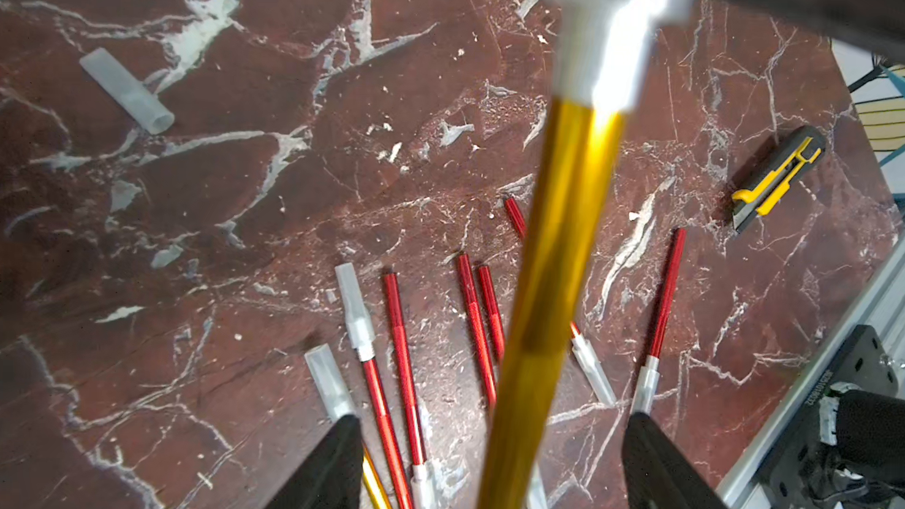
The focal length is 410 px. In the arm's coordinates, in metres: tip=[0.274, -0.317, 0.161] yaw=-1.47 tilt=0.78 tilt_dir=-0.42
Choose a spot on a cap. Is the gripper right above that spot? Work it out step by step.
Cap: at (360, 329)
Going straight down, the gripper lands at: (377, 347)
Gap right in the picture: about -0.009 m
Gap up in the picture: about 0.009 m
Picture right, in the arm's axes = (cos(yaw), sin(yaw)) = (cos(-1.47), sin(-1.47)) = (0.101, -0.995)
Picture up, in the arm's axes = (-sin(yaw), cos(yaw)) = (0.995, 0.101)
Move = gap right * picture right + gap up * picture up = -0.009 * (0.101, -0.995) + 0.009 * (0.995, 0.101) = (0.008, 0.010) m
Target = tip + move = (0.274, -0.317) + (0.008, 0.010) = (0.282, -0.307) m
Distance to move = sqrt(0.008^2 + 0.010^2) = 0.013 m
Lined up (within 0.02 m)? 0.013 < 0.02, so yes
